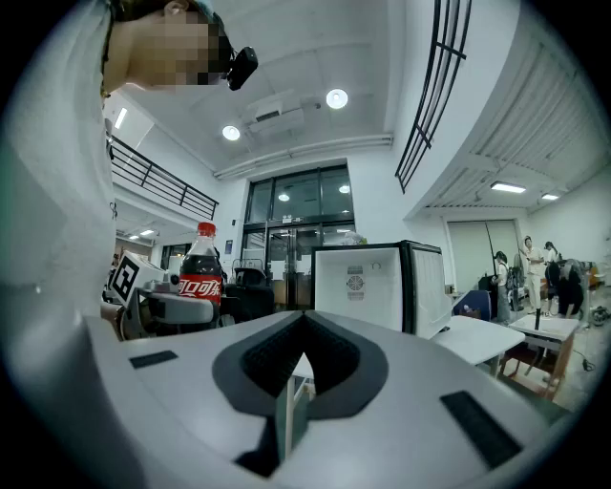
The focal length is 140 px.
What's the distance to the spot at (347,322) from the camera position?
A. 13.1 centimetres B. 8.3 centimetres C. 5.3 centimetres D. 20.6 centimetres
B
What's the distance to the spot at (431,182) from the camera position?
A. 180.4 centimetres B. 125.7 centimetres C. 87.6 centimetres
A
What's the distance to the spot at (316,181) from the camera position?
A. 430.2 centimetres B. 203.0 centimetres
A
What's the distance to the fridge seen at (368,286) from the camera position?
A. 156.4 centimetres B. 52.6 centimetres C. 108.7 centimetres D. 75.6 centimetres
D
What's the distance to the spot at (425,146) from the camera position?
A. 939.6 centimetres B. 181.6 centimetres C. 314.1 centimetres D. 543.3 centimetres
B
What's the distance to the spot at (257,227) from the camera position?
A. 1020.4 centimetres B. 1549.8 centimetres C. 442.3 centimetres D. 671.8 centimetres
C
